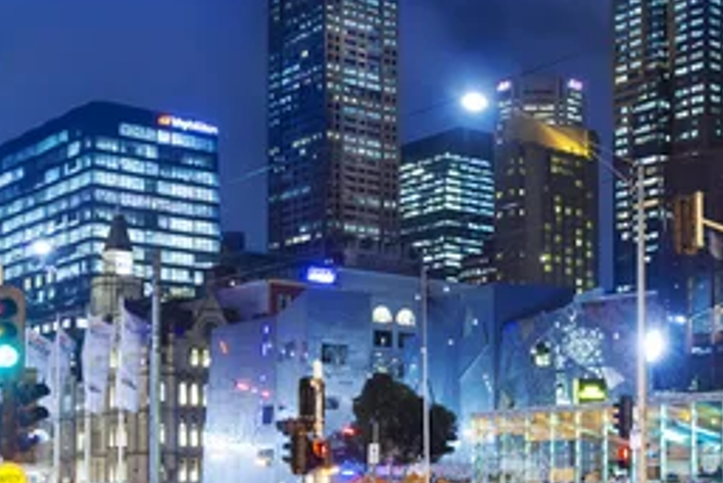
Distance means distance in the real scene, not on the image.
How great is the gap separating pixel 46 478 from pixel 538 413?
84.9ft

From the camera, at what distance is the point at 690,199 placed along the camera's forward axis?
30095mm

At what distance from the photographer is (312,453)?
31.7 meters

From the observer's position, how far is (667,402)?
57262mm

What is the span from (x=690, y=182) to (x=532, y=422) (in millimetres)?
11720

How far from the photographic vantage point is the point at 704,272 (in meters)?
65.8

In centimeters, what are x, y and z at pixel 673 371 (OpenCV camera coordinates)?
(1278, 535, 6740)

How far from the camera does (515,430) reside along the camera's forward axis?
68.6m

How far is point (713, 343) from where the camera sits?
6482cm

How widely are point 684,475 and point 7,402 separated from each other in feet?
97.1

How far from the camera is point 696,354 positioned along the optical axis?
65.6 meters

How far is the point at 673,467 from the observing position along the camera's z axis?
5790cm

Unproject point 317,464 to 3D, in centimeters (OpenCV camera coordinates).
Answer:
(-81, 420, 3161)

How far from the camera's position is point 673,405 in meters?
57.2

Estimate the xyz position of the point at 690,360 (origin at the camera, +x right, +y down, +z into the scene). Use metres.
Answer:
(13.20, 4.78, 65.97)
